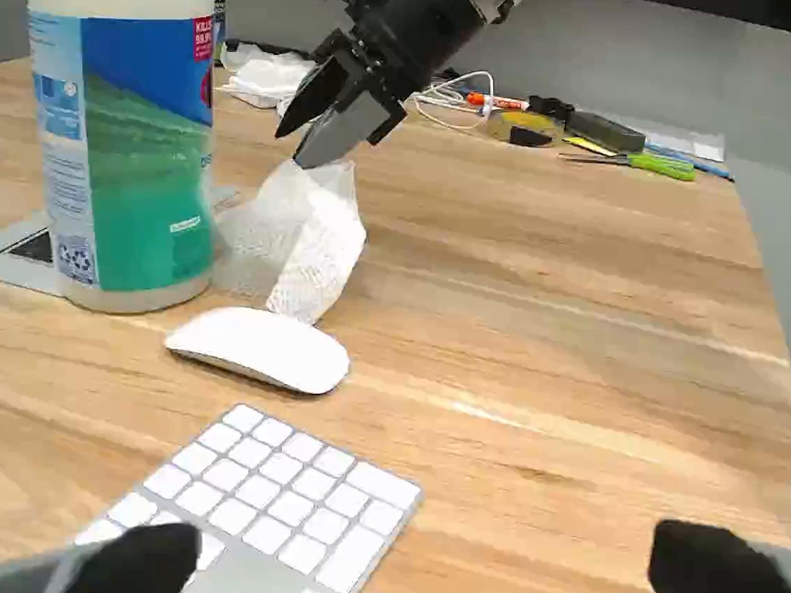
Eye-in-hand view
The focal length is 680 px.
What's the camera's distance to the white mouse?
~40.4 cm.
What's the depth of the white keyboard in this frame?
~30.6 cm.
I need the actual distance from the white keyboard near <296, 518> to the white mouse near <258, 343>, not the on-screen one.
~13.3 cm.
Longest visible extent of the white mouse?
~10.6 cm.
